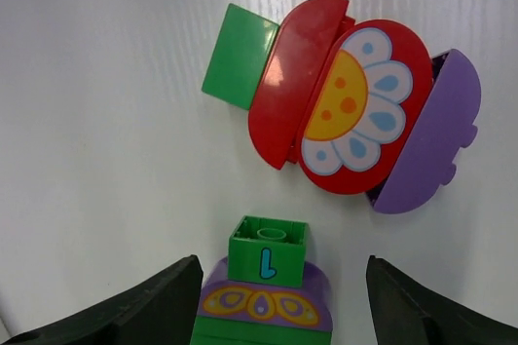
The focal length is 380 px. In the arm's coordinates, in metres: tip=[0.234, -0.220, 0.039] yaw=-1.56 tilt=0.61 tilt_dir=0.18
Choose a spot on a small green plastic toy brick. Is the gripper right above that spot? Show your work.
Small green plastic toy brick: at (247, 34)
Spot straight below the gripper: (285, 260)
Gap right in the image ≈ -0.011 m
Gap up in the image ≈ 0.085 m
Image right, in the arm's axes = (cos(yaw), sin(yaw)) = (cos(-1.56), sin(-1.56)) = (0.011, -1.000)
Image up, in the arm's axes = (-sin(yaw), cos(yaw)) = (1.000, 0.011)
Move = gap right × image right + gap up × image up = -0.011 × (0.011, -1.000) + 0.085 × (1.000, 0.011) = (0.085, 0.012) m
Goal = tip + move = (0.234, -0.220) + (0.085, 0.012) = (0.319, -0.208) m
Distance to move = √(0.085² + 0.012²) = 0.086 m
Lined up (within 0.02 m)? 0.086 ≥ 0.02, so no
